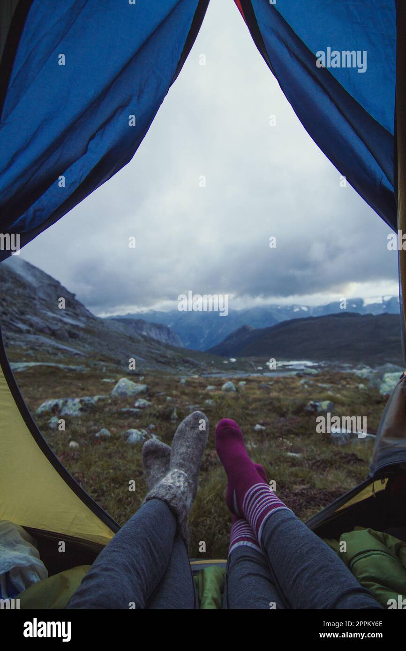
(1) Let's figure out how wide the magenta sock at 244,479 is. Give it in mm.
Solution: 82 millimetres
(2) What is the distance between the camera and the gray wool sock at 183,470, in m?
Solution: 0.773 metres
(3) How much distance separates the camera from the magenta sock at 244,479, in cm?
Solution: 69.5 centimetres
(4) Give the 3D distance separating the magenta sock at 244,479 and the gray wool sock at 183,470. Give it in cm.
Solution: 15.4 centimetres
